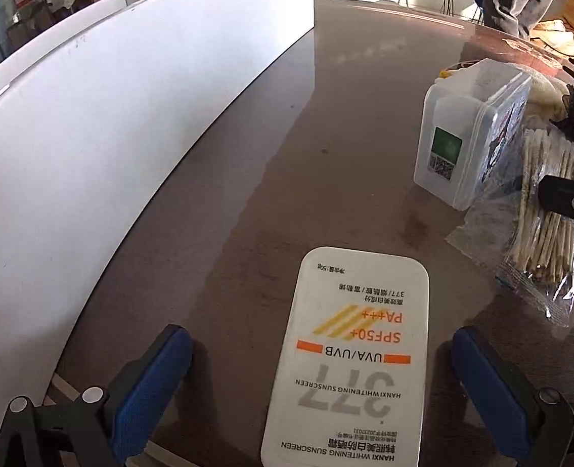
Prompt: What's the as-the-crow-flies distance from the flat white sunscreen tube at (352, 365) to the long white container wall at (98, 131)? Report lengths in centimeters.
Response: 14.9 cm

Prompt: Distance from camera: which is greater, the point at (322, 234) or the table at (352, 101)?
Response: the table at (352, 101)

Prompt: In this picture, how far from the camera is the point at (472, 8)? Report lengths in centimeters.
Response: 167.8 cm

